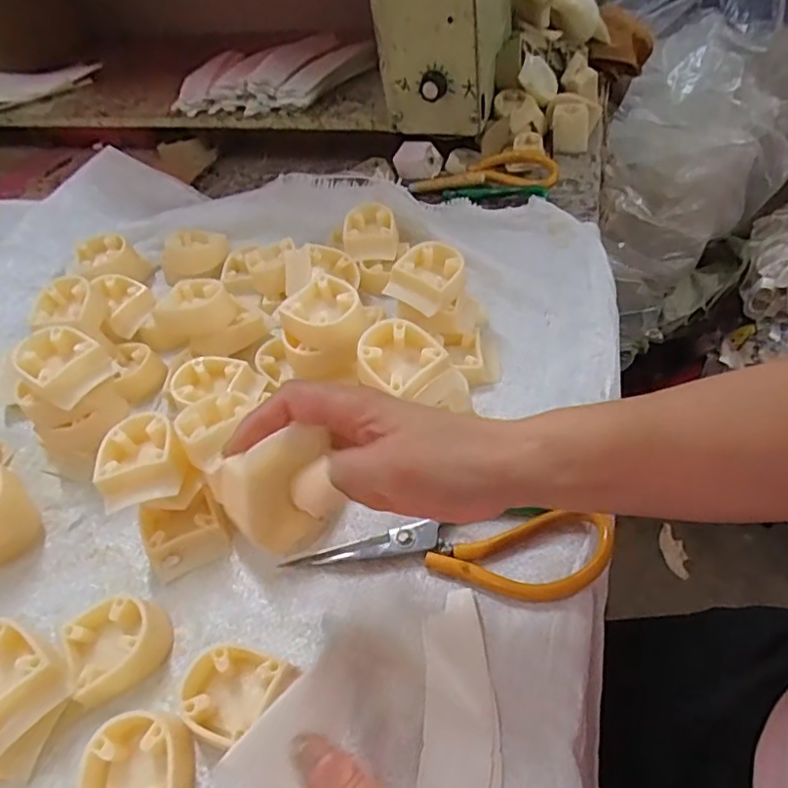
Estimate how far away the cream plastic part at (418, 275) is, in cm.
45.0
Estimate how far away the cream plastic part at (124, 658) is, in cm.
33.1
